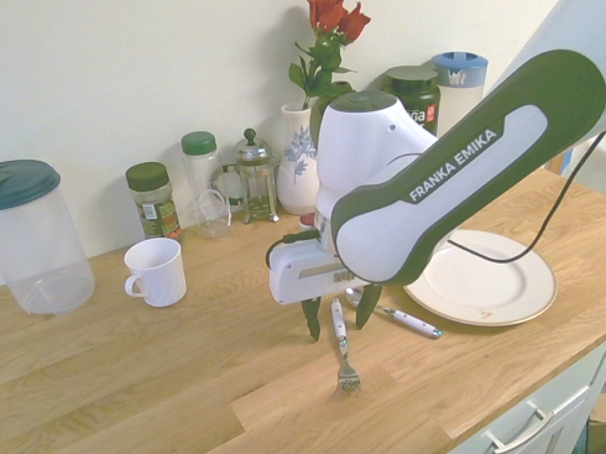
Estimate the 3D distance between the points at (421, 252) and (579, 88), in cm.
16.4
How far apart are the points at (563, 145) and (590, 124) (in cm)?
2.0
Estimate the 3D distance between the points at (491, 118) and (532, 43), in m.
0.056
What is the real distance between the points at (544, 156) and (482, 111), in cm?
5.1
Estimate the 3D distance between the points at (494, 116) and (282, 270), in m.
0.315
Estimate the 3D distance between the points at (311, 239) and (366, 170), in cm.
12.0
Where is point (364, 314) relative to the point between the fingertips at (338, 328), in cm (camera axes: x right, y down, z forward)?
3.8, -2.0, -0.5
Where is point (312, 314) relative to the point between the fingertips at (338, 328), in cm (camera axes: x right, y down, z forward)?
-3.4, -2.6, -6.0
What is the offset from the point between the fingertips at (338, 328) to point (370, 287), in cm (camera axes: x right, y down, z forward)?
4.4, -6.2, -4.6
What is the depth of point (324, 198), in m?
0.538
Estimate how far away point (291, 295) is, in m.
0.601
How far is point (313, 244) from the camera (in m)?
0.582
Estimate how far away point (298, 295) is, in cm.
60.6
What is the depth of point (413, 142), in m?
0.471
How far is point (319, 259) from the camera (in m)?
0.581
